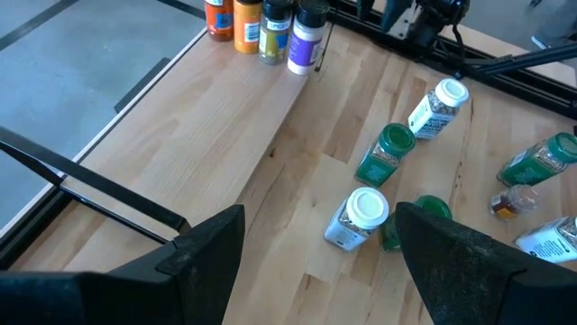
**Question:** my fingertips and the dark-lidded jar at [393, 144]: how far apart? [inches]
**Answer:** The gap is 11 inches.

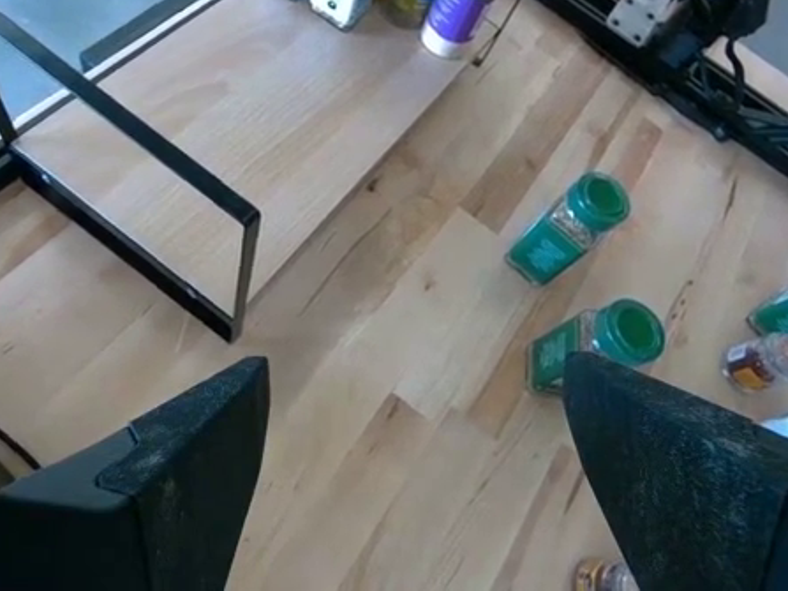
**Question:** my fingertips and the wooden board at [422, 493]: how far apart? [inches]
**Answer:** The gap is 13 inches.

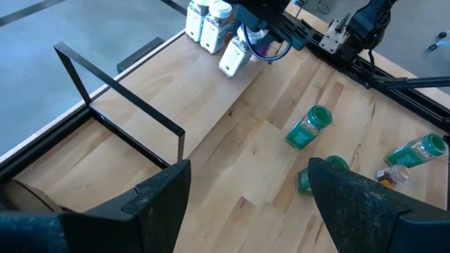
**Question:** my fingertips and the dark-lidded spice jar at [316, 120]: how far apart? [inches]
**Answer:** The gap is 14 inches.

